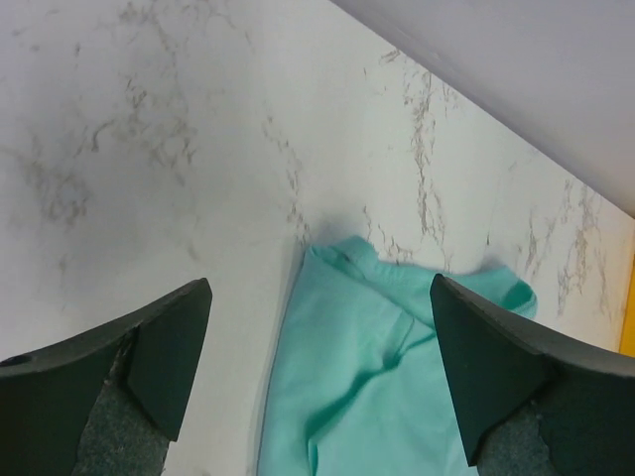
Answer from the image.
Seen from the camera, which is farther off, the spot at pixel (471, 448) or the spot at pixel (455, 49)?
The spot at pixel (455, 49) is the more distant one.
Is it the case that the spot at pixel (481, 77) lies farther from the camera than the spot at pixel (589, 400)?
yes
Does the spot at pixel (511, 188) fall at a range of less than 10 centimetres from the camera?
no
